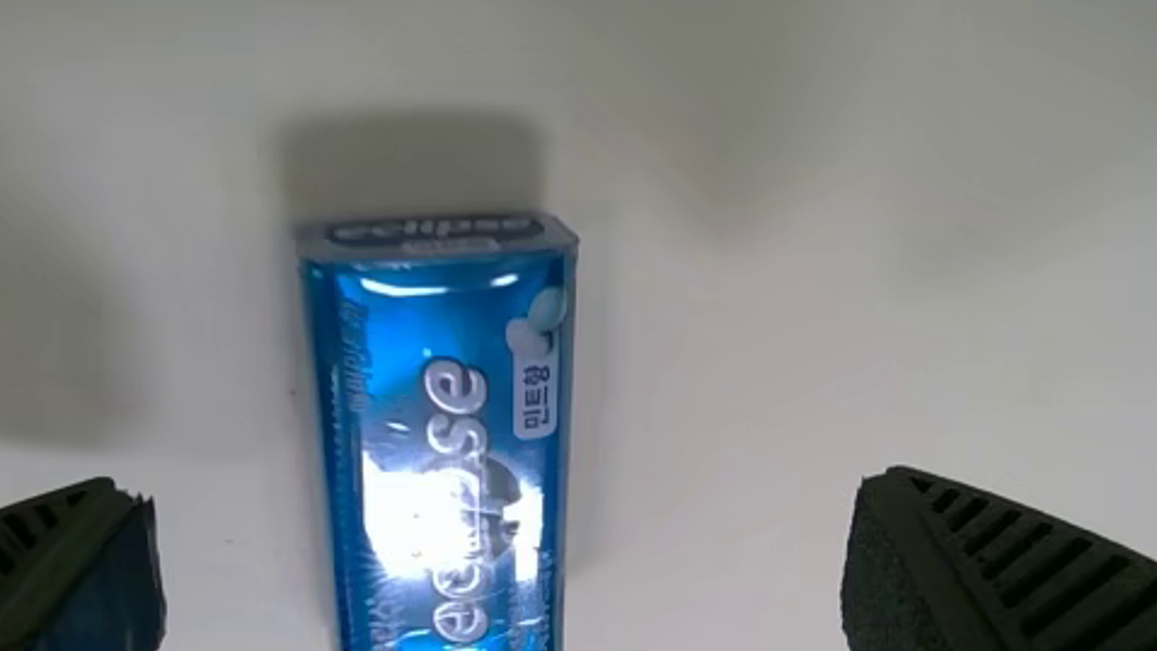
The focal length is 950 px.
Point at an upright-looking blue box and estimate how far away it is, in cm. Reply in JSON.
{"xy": [439, 313], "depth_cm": 12.4}
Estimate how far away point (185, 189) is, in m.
0.130
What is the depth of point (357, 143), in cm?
13.5
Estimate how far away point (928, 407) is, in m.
0.192
